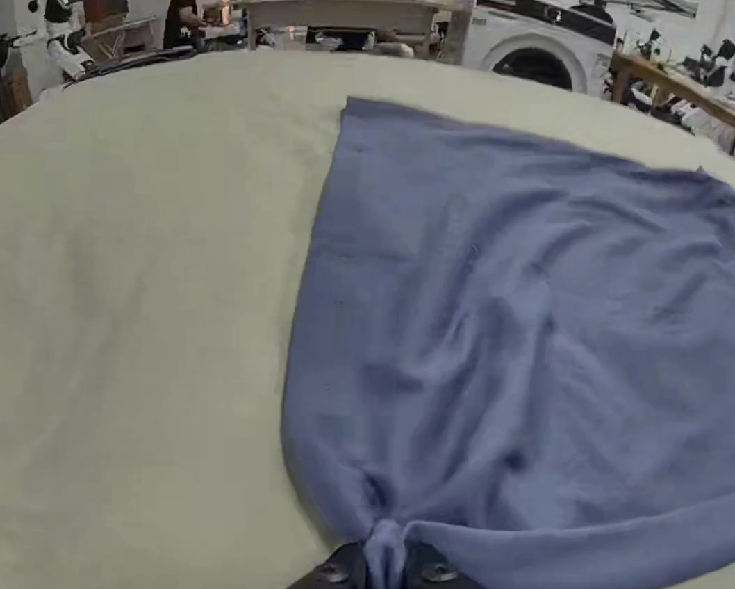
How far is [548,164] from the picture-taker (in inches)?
14.51

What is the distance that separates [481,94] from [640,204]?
385 millimetres

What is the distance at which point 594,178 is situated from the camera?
0.372 m

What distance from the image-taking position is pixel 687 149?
0.764 meters

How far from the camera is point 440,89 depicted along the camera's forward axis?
618 millimetres

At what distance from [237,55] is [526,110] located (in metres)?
0.693

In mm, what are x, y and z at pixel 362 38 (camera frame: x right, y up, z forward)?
(-34, 1445, 1959)

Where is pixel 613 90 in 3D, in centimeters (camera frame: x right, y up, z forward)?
(105.0, 95.6, 140.6)

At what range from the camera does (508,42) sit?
50.61 inches

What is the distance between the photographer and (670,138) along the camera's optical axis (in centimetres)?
81.3

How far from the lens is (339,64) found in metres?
0.743

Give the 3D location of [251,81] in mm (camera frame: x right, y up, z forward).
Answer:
(-184, 350, 573)

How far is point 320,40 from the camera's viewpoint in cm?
188.3

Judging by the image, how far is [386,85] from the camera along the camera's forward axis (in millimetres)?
593
